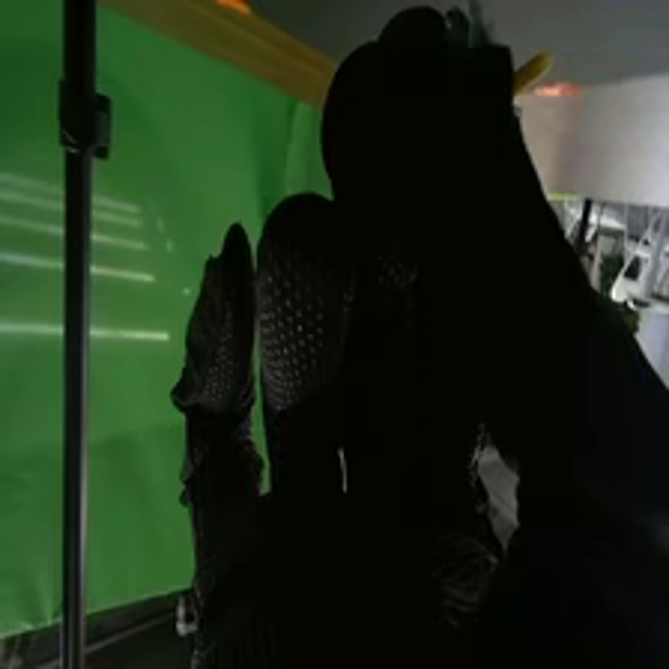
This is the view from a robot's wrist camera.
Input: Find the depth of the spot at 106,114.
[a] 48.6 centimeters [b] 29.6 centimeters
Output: b
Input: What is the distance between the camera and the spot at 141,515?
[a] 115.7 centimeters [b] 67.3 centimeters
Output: a
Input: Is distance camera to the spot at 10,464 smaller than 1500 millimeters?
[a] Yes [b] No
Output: a
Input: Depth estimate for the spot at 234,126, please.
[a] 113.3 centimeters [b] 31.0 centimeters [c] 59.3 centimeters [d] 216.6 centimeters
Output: a
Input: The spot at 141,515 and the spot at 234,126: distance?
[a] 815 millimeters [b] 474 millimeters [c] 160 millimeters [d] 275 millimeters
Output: a
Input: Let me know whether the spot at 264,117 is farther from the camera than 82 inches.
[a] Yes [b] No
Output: b
